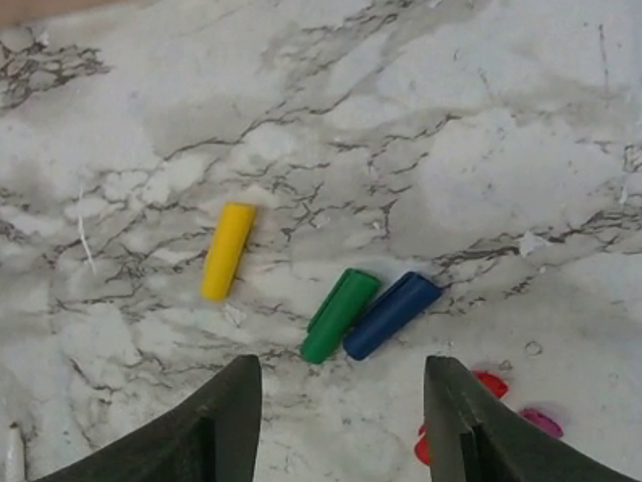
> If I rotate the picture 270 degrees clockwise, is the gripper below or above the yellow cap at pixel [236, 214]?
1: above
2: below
1: above
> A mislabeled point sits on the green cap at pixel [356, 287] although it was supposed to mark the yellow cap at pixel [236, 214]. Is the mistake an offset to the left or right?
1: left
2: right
2: right
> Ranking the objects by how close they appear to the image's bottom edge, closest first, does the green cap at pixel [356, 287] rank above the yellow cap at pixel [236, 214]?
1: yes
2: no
1: yes
